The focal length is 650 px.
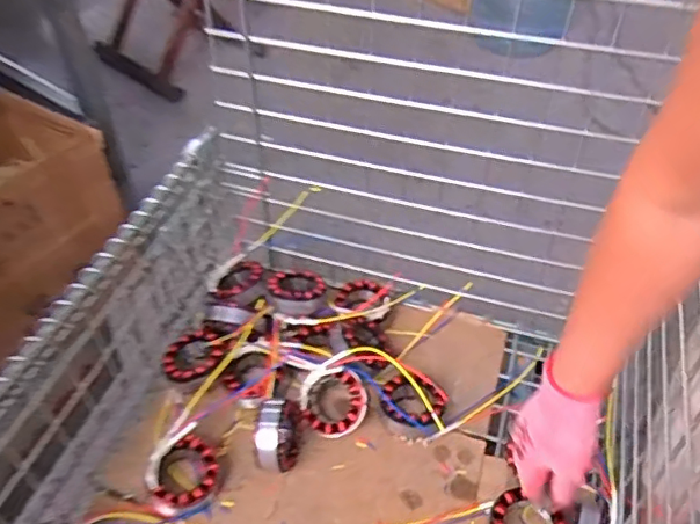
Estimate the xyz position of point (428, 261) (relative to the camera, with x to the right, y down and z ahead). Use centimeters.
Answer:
(11.2, -0.1, 93.1)

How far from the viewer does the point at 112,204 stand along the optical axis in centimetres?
106.7

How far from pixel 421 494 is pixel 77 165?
68.4cm

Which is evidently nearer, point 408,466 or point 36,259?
point 408,466

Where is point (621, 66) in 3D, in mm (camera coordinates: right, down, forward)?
(275, -197, 658)

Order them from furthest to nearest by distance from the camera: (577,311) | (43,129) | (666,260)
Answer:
(43,129) > (577,311) > (666,260)

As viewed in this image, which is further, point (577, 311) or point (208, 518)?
point (208, 518)

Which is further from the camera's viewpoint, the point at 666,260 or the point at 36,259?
the point at 36,259

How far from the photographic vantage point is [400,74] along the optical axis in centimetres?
73.6

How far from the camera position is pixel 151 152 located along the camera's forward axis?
1.459 meters

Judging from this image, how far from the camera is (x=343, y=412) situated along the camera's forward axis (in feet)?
2.834

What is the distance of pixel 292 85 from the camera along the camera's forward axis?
79.2cm

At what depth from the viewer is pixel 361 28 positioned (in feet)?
2.342

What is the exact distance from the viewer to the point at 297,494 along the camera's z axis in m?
0.780

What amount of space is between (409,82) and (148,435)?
1.785 ft

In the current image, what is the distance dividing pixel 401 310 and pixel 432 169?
0.771 ft

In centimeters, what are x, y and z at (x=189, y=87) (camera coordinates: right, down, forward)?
(-38.8, -42.1, 157.1)

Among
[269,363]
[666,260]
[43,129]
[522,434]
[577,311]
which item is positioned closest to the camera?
[666,260]

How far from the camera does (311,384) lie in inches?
32.37

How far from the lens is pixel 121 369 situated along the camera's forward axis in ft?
2.641

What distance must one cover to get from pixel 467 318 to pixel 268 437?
36.0 cm

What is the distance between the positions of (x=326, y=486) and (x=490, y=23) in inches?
21.95

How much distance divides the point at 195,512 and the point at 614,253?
581 millimetres
